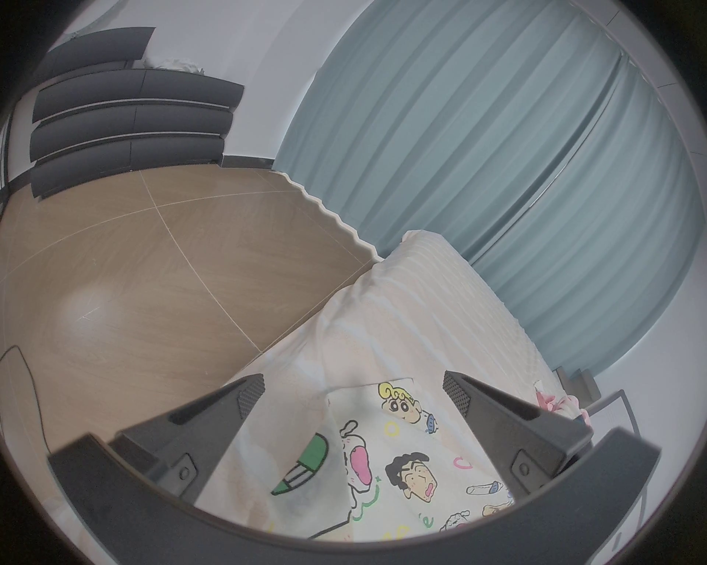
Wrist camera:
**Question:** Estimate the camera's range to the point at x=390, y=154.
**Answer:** Approx. 1049 mm.

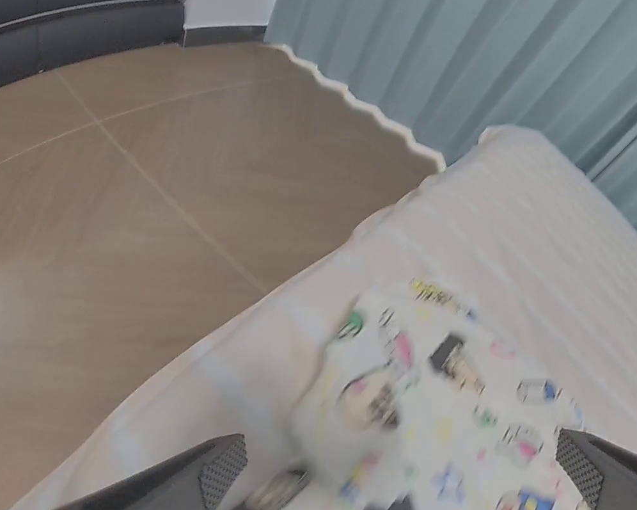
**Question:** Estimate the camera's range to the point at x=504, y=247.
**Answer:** Approx. 393 mm.

